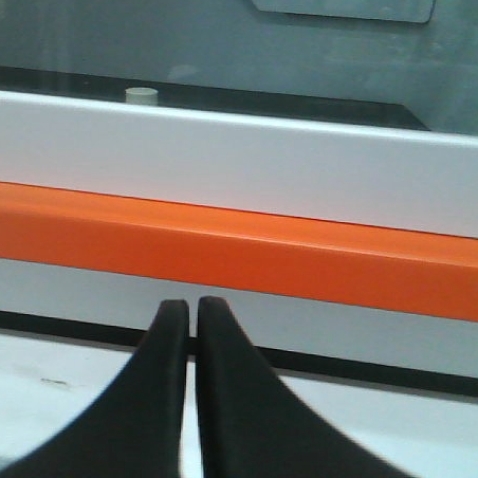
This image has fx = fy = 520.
- how far r the fingers from the orange bar at <459, 277>
(A) 4.6 inches
(B) 2.4 inches
- (A) 4.6 inches
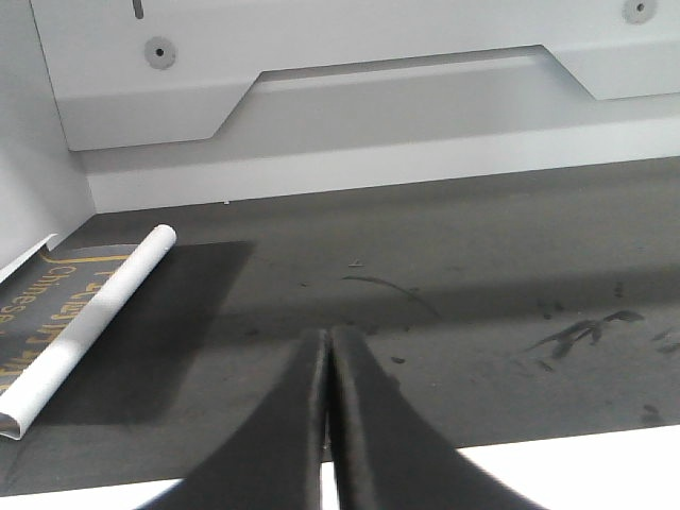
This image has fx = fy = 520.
- how far r the fingers from the white tube at <38, 381>
(A) 28.9 inches
(B) 16.4 inches
(C) 89.2 inches
(D) 50.7 inches
- (B) 16.4 inches
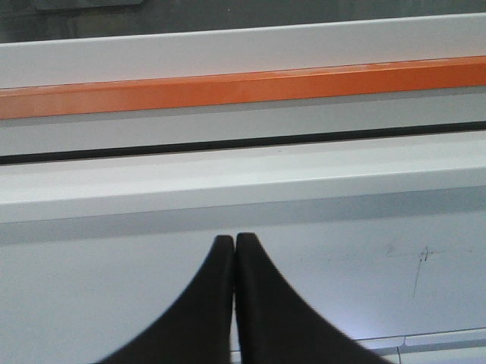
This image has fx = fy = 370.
- how far r the fingers from the orange bar at <465, 71>
(A) 25.5 inches
(B) 11.9 inches
- (B) 11.9 inches
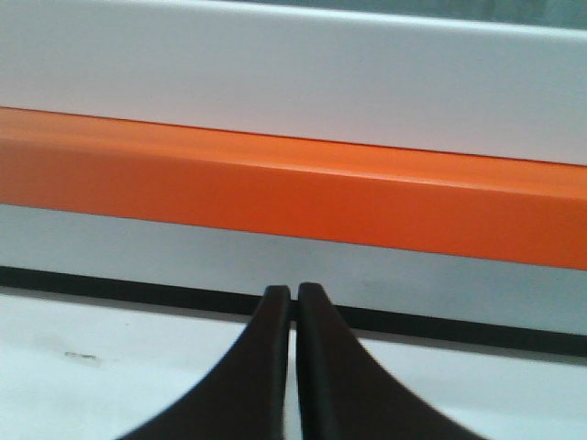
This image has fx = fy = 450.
- how far r the fingers from the orange bar at <492, 208>
(A) 1.7 inches
(B) 2.5 inches
(C) 0.8 inches
(D) 1.2 inches
- (B) 2.5 inches
